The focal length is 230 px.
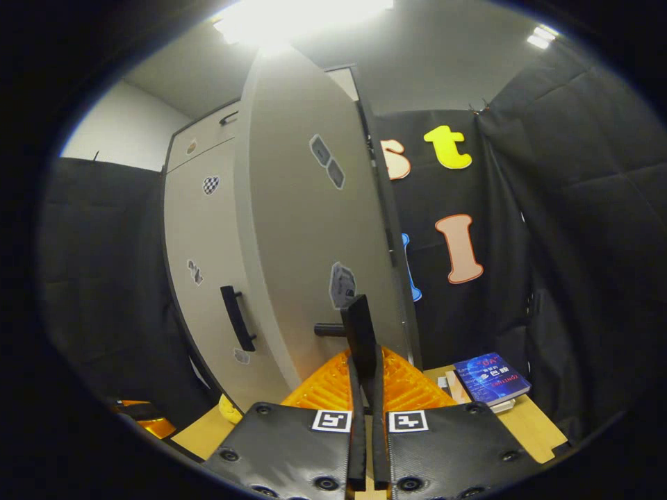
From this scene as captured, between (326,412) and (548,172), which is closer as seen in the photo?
(326,412)

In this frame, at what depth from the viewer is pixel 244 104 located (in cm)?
12.2

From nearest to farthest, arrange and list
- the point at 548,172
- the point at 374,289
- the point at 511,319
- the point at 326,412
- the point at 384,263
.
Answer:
the point at 326,412
the point at 374,289
the point at 384,263
the point at 548,172
the point at 511,319

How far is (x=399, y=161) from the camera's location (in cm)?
85.3

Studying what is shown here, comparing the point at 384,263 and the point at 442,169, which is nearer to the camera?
the point at 384,263

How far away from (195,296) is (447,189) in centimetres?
97.8

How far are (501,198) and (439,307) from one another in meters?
0.623

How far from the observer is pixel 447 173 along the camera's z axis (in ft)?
2.717

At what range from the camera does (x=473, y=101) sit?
2.578 feet

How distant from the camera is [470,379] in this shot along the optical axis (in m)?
0.479

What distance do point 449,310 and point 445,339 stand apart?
16.3 cm

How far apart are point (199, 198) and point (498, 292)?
112.6cm

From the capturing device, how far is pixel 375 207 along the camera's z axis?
0.978 feet

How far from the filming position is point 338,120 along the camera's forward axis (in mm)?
245

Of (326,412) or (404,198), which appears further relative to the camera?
(404,198)

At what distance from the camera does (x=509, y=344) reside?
0.694 metres

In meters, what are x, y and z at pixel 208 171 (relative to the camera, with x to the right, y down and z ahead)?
(-0.282, -0.192, 0.410)

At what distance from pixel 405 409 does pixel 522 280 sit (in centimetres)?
98.1

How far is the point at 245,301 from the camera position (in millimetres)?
387

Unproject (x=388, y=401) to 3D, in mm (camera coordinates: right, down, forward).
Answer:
(22, 78, 78)

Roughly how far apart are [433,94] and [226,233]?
1.262m

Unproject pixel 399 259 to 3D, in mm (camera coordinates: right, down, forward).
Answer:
(96, 16, 315)

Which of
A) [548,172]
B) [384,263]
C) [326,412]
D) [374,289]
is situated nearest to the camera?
[326,412]
